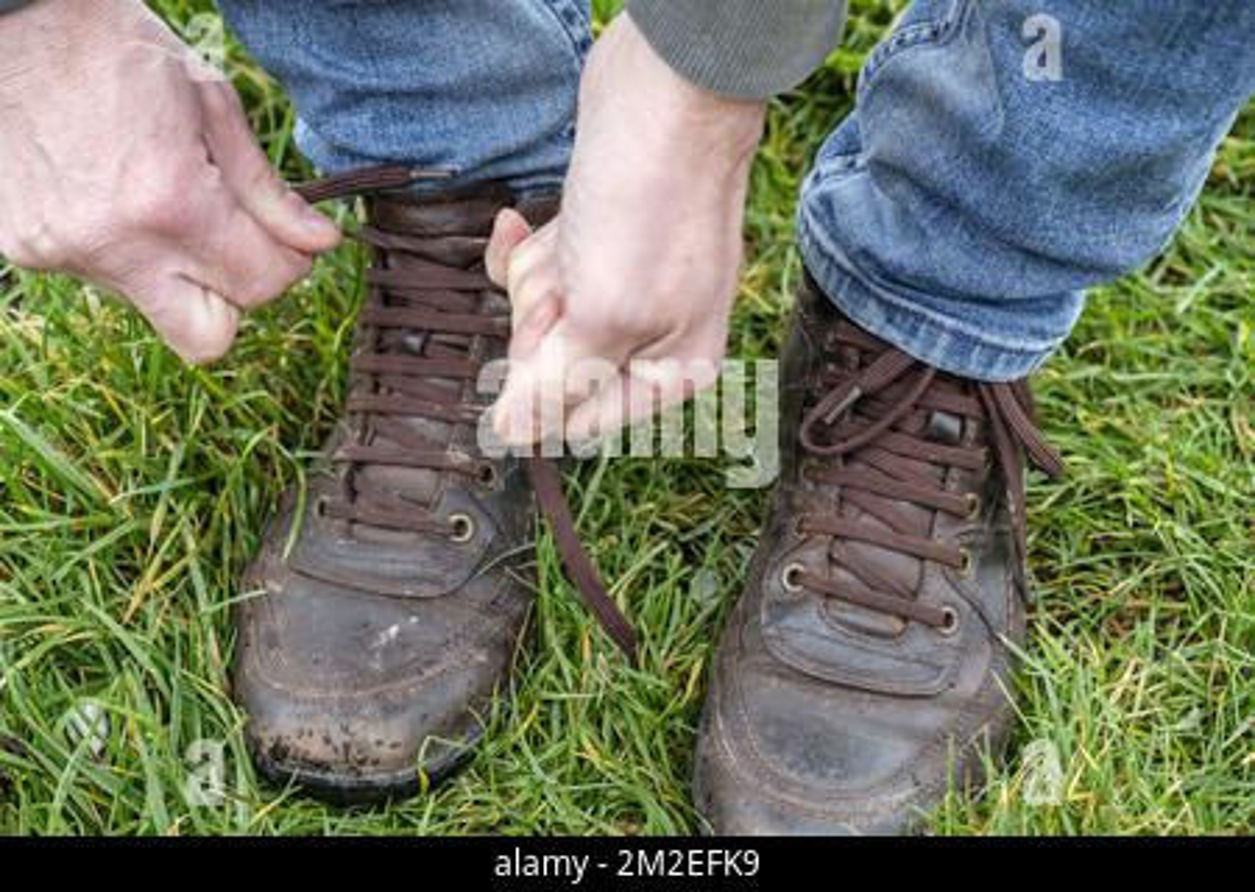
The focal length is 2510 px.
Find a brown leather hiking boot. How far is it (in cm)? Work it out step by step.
Position in the image: (402, 525)
Opposite edges: (358, 798), (453, 196)
Apparent size = sqrt((453 - 358)^2 + (798 - 196)^2) = 609 px
Physical size: about 22.6 cm
Distance = focal length * physical size / apparent size = 2510 * 22.6 / 609 = 93.1 cm
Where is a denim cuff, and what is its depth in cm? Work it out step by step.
Position in the image: (918, 321)
Opposite edges: (804, 263), (1027, 374)
Apparent size = sqrt((1027 - 804)^2 + (374 - 263)^2) = 249 px
Physical size: about 8.9 cm
Distance = focal length * physical size / apparent size = 2510 * 8.9 / 249 = 89.7 cm
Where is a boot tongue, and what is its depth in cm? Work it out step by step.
Position in the image: (425, 249)
Opposite edges: (394, 536), (444, 202)
Apparent size = sqrt((444 - 394)^2 + (536 - 202)^2) = 338 px
Physical size: about 12.6 cm
Distance = focal length * physical size / apparent size = 2510 * 12.6 / 338 = 93.6 cm
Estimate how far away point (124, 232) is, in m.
0.841
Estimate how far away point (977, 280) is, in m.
0.862
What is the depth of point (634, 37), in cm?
75.8
